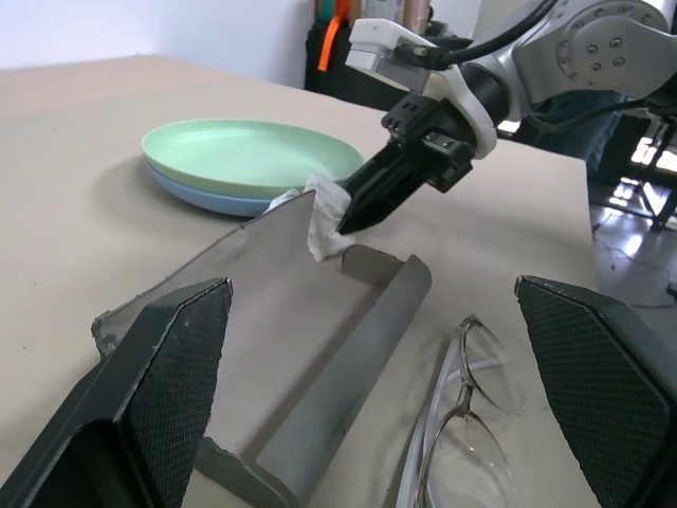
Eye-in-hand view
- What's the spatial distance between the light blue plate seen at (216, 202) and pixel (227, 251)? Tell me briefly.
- Around 100mm, point to point.
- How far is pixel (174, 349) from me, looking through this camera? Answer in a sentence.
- The camera is 69mm from pixel (174, 349).
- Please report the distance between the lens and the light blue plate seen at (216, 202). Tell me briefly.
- Roughly 323mm.
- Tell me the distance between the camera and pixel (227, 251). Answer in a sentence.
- That's 236mm.
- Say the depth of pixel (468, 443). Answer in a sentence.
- Pixel (468, 443) sits about 181mm away.
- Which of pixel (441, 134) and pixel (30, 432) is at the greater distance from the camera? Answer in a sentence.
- Pixel (441, 134) is the farther one.
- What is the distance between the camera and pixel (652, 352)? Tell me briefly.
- About 63mm from the camera.
